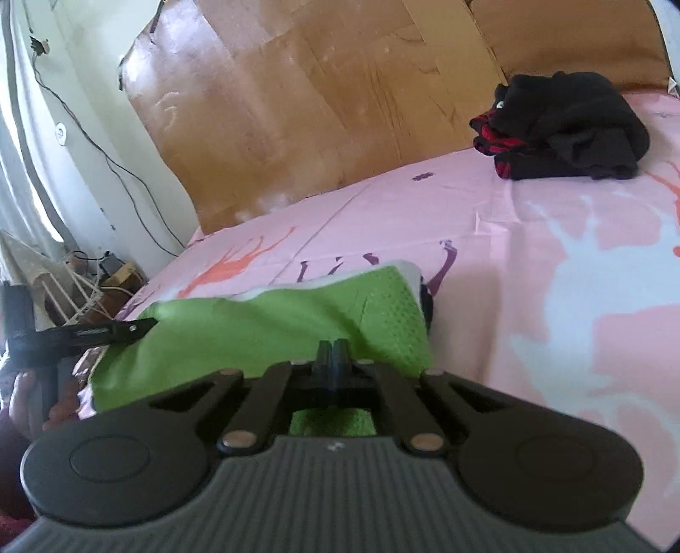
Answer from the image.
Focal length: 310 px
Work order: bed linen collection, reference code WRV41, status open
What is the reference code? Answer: The reference code is WRV41.
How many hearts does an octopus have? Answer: An octopus has three hearts.
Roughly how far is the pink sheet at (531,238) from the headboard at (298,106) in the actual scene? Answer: 43.3 centimeters.
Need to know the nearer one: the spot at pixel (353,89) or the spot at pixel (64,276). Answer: The spot at pixel (353,89).
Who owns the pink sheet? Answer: The photo doesn't show who owns the pink sheet.
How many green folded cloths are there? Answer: Just one.
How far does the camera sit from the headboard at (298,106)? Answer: 47.0 centimeters.
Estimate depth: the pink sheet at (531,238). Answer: 17.2 centimeters.
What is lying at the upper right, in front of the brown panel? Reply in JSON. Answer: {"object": "folded black and red clothes"}
